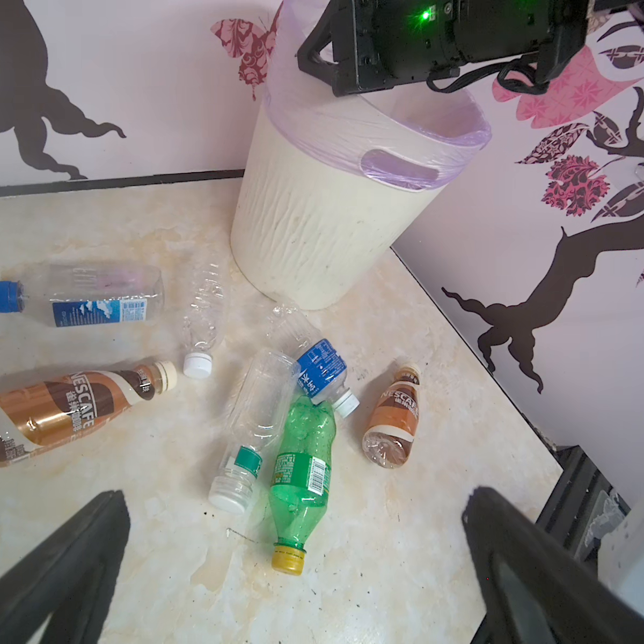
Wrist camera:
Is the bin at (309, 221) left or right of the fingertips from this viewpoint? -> right
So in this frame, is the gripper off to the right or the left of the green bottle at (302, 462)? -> left
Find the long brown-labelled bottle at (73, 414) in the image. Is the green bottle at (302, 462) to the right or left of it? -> right
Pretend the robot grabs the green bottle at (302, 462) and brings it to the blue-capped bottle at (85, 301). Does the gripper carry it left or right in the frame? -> left
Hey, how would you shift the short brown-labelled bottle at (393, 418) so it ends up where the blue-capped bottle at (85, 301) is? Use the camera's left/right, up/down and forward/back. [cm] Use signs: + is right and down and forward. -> -34.4, -13.5, -7.4
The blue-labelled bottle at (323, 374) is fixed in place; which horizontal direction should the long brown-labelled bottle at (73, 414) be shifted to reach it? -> right
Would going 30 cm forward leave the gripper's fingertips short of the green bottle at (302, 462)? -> No
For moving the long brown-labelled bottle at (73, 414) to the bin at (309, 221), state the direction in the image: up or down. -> up
